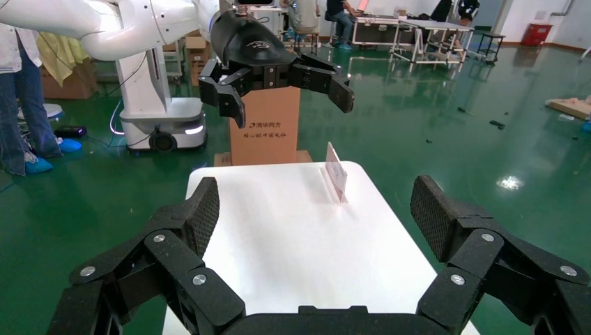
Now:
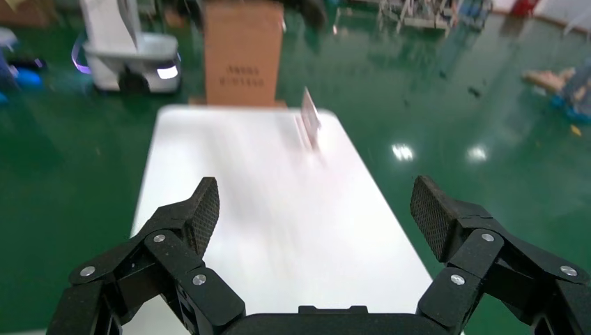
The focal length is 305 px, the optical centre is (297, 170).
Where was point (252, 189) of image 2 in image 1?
[281, 243]
